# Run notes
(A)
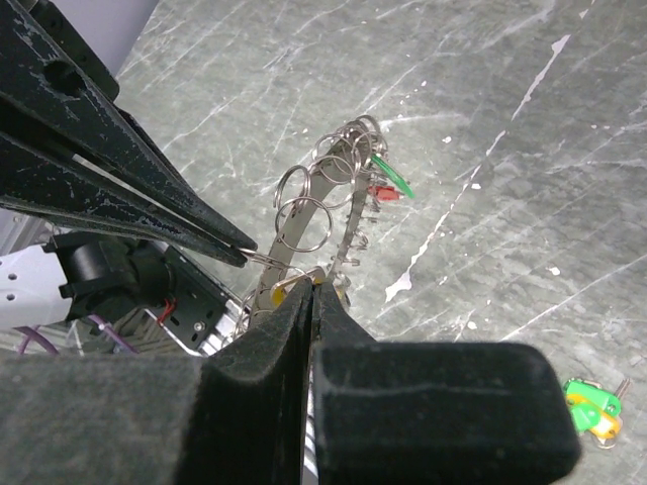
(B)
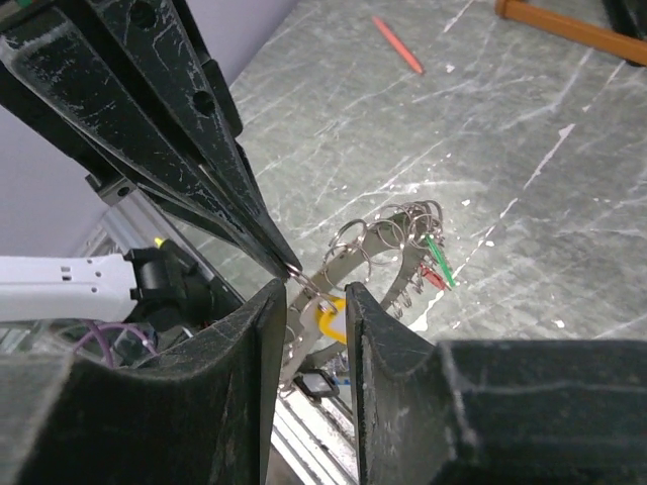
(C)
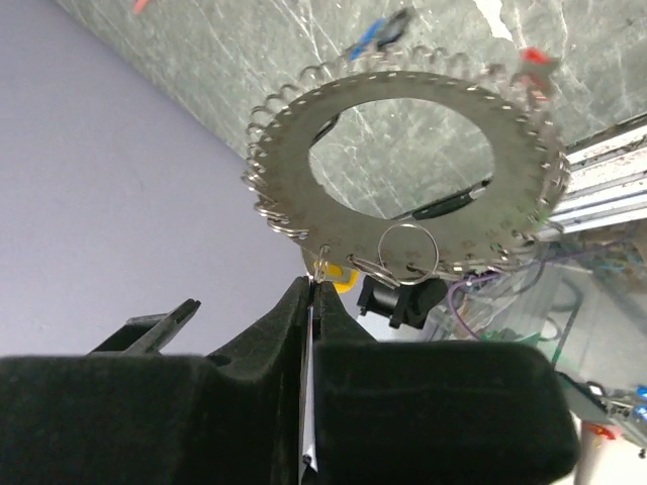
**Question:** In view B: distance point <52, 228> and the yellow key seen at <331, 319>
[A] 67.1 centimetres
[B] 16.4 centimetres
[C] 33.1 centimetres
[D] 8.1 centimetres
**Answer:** [A]

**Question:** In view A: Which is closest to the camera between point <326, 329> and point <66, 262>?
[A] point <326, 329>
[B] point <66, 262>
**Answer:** [A]

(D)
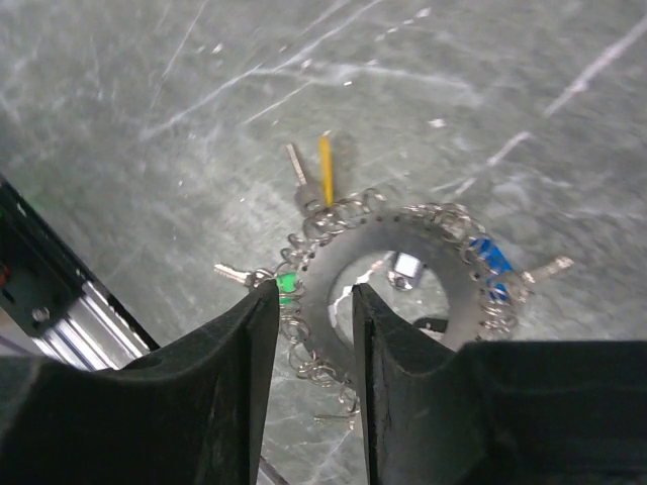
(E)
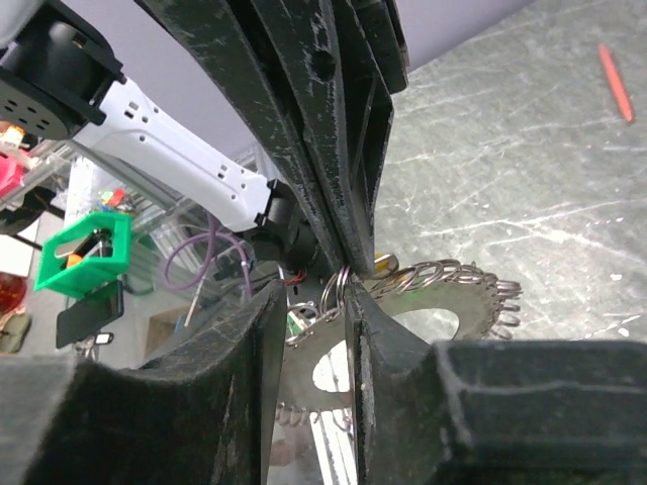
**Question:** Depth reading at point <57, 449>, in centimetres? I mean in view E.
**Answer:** 3.1 centimetres.

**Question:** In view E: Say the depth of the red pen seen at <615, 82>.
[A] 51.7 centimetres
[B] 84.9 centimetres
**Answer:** [A]

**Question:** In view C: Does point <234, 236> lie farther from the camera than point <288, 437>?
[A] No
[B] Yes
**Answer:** [B]

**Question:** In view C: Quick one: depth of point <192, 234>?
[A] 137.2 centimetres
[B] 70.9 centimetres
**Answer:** [B]

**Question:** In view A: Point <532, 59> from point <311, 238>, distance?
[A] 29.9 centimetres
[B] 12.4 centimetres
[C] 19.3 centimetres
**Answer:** [A]

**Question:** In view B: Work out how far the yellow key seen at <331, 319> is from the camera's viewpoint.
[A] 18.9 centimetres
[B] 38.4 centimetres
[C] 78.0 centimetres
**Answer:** [A]

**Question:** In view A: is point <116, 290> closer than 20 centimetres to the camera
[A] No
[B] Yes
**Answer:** [A]

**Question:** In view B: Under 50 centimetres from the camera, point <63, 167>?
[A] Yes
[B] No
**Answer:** [B]

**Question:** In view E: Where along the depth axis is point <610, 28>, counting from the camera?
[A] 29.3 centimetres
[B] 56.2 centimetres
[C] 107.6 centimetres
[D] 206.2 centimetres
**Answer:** [B]

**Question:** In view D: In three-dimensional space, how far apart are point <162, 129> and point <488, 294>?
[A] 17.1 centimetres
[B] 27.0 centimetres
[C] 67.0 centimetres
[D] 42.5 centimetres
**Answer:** [B]

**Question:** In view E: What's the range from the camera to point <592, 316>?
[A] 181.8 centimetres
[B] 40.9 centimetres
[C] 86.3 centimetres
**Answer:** [B]

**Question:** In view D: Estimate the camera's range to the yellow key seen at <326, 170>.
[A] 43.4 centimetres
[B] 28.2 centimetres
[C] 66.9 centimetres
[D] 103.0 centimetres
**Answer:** [B]

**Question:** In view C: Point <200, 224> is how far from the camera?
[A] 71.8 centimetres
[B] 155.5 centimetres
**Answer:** [A]

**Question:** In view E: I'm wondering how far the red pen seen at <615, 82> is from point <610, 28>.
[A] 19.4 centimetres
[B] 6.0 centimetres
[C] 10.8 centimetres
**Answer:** [C]

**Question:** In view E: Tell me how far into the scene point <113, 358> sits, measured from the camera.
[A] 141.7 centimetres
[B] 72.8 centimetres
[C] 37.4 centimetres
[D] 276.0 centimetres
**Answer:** [B]

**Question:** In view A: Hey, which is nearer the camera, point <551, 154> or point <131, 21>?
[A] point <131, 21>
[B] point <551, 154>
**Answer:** [B]

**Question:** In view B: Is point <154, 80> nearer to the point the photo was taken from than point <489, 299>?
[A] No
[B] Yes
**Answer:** [B]

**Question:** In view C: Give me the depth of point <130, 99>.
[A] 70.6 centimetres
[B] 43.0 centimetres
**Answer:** [A]

